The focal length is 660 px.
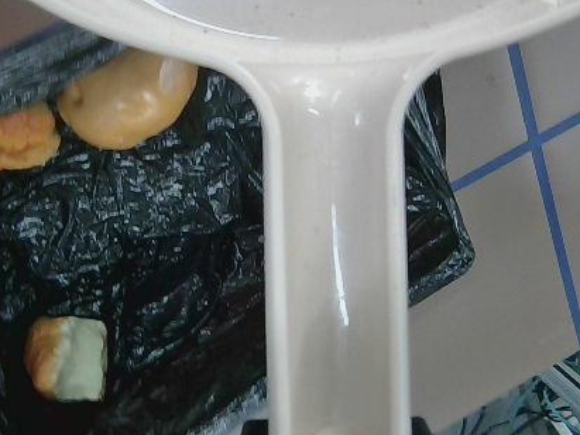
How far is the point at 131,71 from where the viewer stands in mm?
462

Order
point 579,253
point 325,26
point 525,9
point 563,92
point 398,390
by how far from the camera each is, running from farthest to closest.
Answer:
point 579,253, point 563,92, point 325,26, point 525,9, point 398,390

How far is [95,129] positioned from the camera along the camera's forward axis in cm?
47.3

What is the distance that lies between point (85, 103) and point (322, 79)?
1.157 feet

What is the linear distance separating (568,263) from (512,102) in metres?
0.206

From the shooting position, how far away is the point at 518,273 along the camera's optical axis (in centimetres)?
71.7

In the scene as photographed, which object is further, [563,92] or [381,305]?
[563,92]

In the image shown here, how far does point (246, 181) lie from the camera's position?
0.567 meters

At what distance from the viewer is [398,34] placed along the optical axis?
0.177 metres

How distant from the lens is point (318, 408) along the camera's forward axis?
0.143 metres

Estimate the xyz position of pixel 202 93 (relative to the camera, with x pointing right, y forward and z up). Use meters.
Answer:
(-0.070, 0.529, 0.100)

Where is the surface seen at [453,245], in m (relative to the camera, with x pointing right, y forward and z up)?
(0.136, 0.546, -0.023)

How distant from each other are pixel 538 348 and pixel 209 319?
0.402 metres

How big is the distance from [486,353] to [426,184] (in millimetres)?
280

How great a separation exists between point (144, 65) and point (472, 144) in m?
0.341

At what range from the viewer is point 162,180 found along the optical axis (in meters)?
0.547

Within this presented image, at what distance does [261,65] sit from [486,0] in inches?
2.86

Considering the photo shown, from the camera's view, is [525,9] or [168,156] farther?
[168,156]

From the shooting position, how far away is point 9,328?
0.522 meters

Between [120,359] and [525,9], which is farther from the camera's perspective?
[120,359]

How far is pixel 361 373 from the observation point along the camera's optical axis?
0.142 m

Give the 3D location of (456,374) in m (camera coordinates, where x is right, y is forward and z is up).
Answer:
(0.186, 0.734, -0.176)

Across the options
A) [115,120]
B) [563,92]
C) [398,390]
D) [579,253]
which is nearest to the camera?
[398,390]
